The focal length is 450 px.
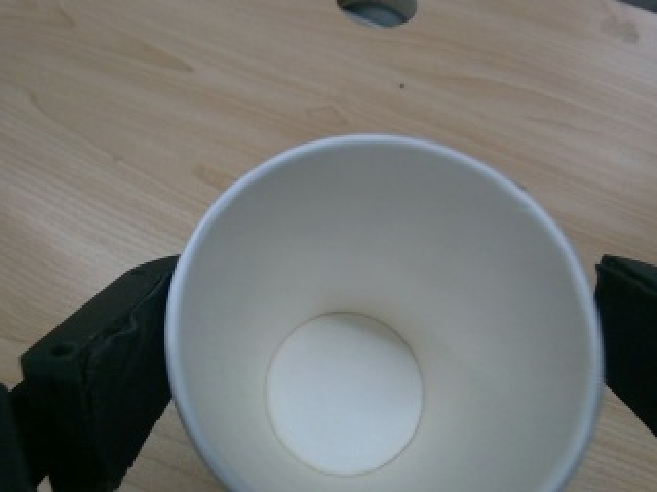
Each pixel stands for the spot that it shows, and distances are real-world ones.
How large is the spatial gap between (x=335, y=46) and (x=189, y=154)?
103 mm

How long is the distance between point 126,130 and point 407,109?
135 millimetres

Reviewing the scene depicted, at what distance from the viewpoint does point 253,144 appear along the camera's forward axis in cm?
20.8

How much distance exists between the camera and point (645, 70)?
252mm

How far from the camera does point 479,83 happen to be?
0.237m

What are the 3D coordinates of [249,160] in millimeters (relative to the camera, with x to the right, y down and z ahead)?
(-36, -39, 204)

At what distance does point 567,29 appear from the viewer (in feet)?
0.868

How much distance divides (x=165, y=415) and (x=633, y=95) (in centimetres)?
28.2

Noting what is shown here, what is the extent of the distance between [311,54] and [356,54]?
2.4cm

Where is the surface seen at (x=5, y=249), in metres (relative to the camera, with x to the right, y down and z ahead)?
(-0.125, 0.001, 0.178)

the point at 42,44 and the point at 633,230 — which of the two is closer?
the point at 633,230

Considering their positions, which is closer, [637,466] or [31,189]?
[637,466]

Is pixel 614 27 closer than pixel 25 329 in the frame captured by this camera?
No

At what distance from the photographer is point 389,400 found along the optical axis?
12.6 cm

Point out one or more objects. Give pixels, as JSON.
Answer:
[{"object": "single white paper cup", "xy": [382, 316]}]

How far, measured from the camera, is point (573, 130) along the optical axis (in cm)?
22.6

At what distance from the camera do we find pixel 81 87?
218 millimetres

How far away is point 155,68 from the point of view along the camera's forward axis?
0.226 m
